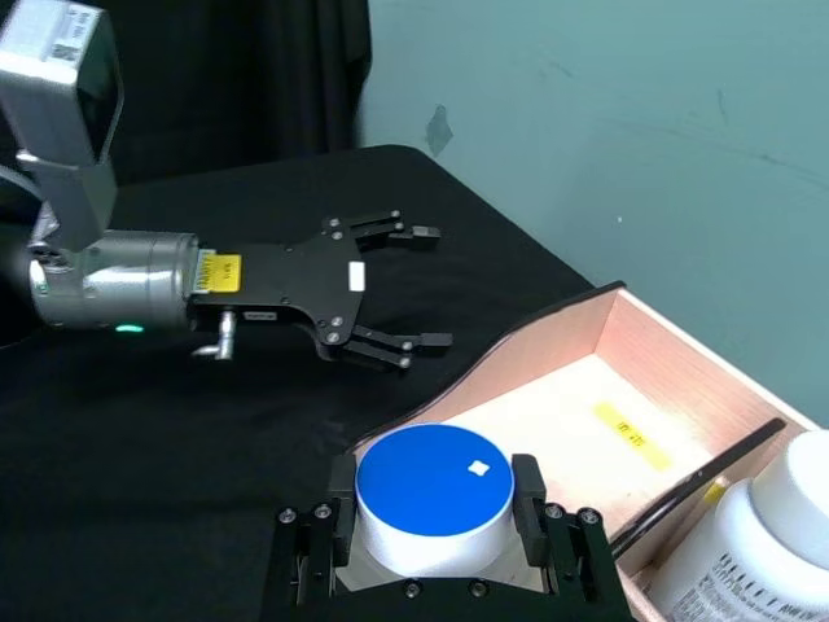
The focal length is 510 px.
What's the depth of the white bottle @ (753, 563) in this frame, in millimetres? 164 mm
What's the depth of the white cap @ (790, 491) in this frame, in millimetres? 151 mm
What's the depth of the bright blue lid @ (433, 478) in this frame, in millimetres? 149 mm
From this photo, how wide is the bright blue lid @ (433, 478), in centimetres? 4.5 cm
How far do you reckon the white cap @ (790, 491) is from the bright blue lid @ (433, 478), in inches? 4.2 in
